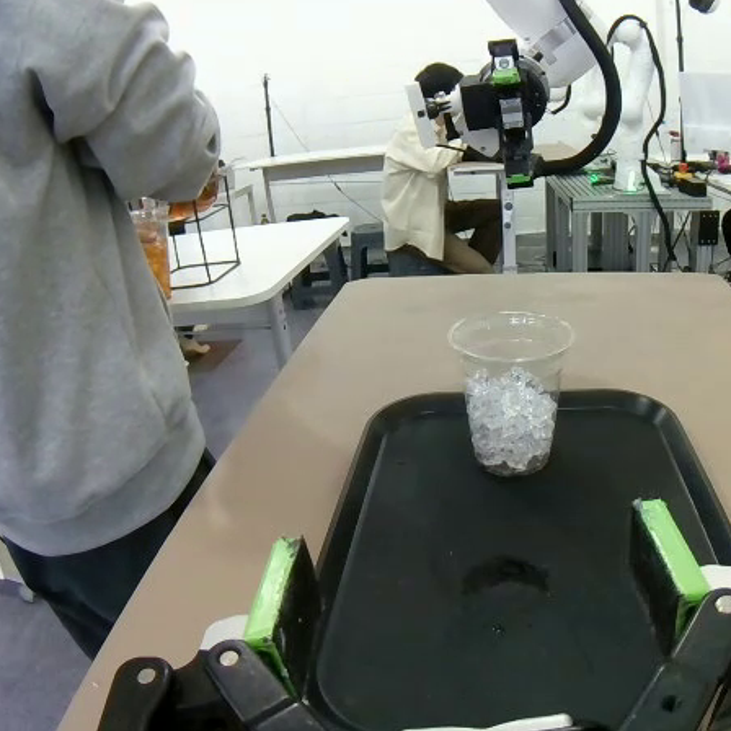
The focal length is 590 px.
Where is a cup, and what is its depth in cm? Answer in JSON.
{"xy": [521, 367], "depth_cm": 38.9}
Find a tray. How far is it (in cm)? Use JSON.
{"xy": [483, 604], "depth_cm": 33.0}
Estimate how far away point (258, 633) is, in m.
0.102
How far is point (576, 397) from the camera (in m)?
0.531
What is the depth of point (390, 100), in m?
3.560
